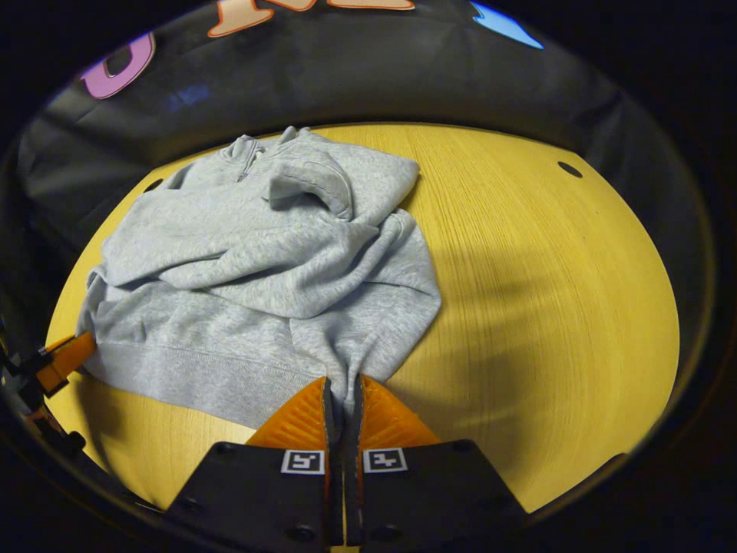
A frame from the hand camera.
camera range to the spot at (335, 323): 6.2 inches.
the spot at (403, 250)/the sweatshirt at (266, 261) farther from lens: The spot at (403, 250).
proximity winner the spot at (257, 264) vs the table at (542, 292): The spot at (257, 264).
